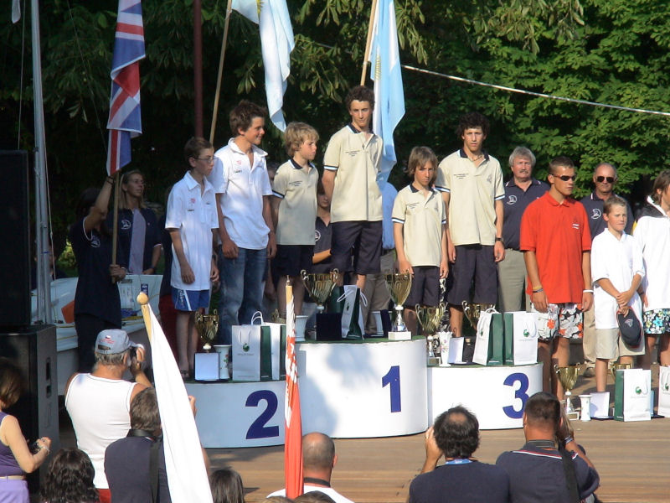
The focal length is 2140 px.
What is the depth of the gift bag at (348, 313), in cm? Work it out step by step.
Opposite edges: (350, 284), (346, 337)
Actual size ≈ 37.1 cm
Size in the image = √((350 − 346)² + (337 − 284)²) = 53 px
Depth = focal length × actual size ÷ size in the image = 2140 × 37.1 ÷ 53 = 1498.0 cm
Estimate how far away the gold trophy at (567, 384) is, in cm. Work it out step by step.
Opposite edges: (566, 366), (566, 416)
Actual size ≈ 36.4 cm
Size in the image = 416 − 366 = 50 px
Depth = focal length × actual size ÷ size in the image = 2140 × 36.4 ÷ 50 = 1557.9 cm
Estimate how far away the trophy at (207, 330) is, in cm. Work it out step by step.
Opposite edges: (203, 311), (207, 351)
Actual size ≈ 27.5 cm
Size in the image = √((207 − 203)² + (351 − 311)²) = 40 px
Depth = focal length × actual size ÷ size in the image = 2140 × 27.5 ÷ 40 = 1471.2 cm
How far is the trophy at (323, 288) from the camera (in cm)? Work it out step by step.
Opposite edges: (320, 273), (320, 310)
Actual size ≈ 27.0 cm
Size in the image = 310 − 273 = 37 px
Depth = focal length × actual size ÷ size in the image = 2140 × 27.0 ÷ 37 = 1561.6 cm
